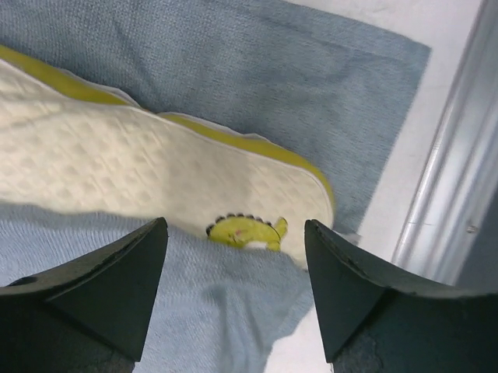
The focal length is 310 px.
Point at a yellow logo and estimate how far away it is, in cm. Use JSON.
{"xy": [245, 231], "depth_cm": 22.8}
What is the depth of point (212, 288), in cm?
22.2
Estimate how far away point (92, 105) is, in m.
0.200
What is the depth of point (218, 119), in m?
0.285
